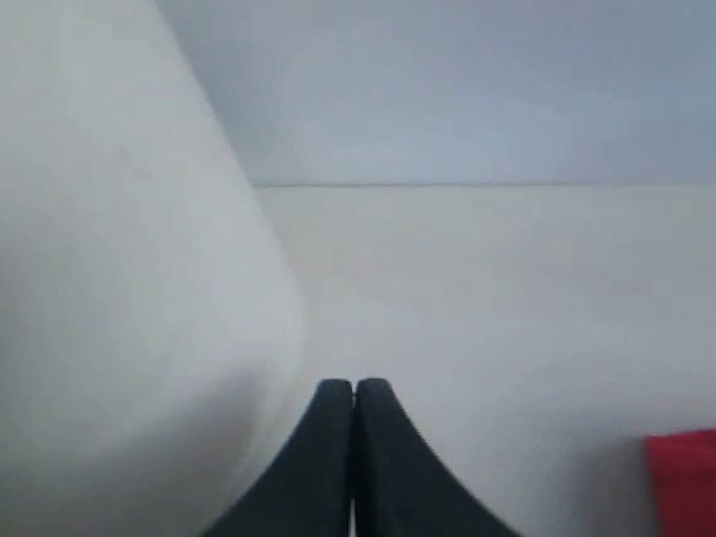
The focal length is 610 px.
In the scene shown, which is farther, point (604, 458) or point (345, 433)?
point (604, 458)

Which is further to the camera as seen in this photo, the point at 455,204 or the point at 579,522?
the point at 455,204

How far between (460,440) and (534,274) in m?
0.060

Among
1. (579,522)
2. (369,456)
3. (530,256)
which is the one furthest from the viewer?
(530,256)

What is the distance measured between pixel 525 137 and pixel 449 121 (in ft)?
0.089

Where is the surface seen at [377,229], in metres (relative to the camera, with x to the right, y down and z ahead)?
(0.007, -0.015, 0.227)

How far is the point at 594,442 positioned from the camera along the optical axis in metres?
0.166

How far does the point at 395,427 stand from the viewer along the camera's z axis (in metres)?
0.096

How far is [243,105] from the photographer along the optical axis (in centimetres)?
23.1

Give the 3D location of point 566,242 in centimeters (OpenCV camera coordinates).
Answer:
(6.8, -0.8, 20.3)

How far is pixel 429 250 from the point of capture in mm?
215

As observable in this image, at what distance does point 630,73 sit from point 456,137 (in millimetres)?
59

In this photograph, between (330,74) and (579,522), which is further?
(330,74)

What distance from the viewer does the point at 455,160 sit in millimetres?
230

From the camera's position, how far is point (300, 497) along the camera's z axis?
0.077 meters

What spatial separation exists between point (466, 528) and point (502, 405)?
11.0 cm

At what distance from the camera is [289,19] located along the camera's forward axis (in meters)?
0.196

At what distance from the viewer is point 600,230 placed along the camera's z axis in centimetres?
20.3

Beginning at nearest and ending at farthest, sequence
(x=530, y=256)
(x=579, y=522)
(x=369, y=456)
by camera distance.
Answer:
(x=369, y=456), (x=579, y=522), (x=530, y=256)

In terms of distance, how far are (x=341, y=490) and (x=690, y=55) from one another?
166mm

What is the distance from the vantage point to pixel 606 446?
16.4 cm

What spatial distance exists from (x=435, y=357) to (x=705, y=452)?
0.073 m

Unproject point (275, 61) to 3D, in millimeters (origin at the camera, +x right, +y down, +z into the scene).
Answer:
(-29, -72, 212)
